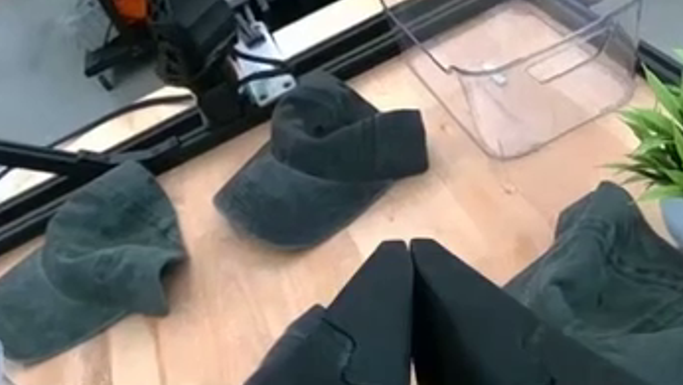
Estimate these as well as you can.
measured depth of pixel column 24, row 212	736 millimeters
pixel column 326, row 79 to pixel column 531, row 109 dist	222 millimeters
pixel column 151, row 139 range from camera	748 millimeters
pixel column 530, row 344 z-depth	68 millimeters
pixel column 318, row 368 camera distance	64 millimeters
